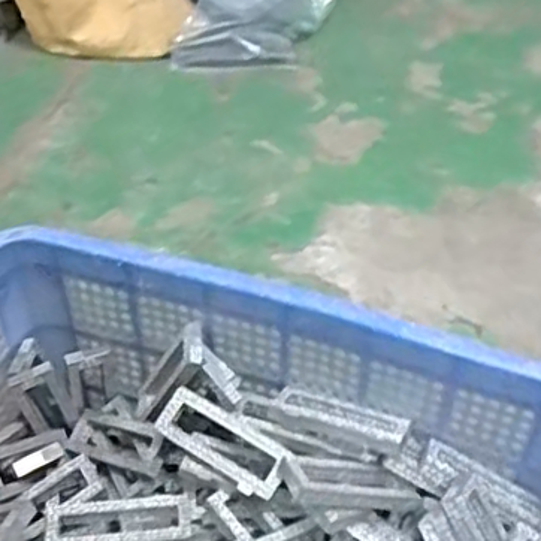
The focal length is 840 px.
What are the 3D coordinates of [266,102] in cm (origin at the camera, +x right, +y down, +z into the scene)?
(-0.6, -26.8, 133.6)

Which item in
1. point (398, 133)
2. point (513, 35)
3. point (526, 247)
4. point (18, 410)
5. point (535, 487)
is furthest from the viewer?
point (513, 35)

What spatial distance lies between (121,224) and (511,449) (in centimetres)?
64.3

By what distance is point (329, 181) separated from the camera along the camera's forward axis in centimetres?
120.8

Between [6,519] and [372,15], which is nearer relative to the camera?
[6,519]

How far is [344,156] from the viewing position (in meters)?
1.255

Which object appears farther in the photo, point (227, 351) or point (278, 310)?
point (227, 351)

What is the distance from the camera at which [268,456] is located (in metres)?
0.691

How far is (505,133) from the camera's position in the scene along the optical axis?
1288 mm

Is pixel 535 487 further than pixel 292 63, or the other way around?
pixel 292 63

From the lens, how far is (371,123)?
1325 mm

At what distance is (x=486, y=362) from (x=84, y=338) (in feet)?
1.192

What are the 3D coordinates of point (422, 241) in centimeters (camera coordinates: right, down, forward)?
(20.3, -3.9, 112.6)

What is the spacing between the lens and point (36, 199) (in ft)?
3.795

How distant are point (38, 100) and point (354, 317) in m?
0.907

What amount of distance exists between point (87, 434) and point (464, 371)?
0.355m

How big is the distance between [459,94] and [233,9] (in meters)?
0.415

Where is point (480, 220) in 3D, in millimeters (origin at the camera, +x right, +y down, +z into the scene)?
(291, -69, 1164)

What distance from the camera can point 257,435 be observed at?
680 mm

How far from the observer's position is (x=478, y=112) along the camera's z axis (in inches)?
52.84

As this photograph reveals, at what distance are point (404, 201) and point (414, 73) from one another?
13.53 inches

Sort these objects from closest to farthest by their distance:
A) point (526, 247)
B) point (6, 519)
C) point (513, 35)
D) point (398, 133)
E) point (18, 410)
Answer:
point (6, 519), point (18, 410), point (526, 247), point (398, 133), point (513, 35)

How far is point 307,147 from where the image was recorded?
1257 mm
